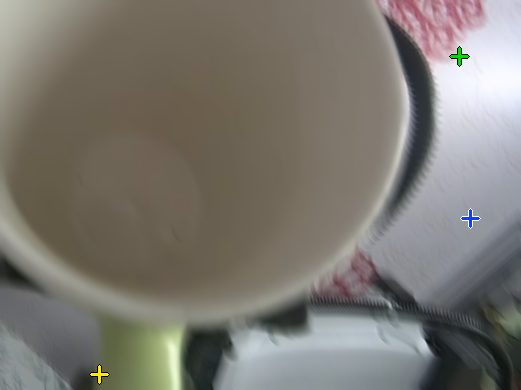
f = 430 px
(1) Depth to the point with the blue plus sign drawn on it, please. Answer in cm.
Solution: 74.3
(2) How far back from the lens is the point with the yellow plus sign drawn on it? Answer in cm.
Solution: 7.1
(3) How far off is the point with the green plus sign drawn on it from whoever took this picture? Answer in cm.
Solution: 68.4
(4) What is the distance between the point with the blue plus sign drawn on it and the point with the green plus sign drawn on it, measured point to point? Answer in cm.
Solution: 22.3
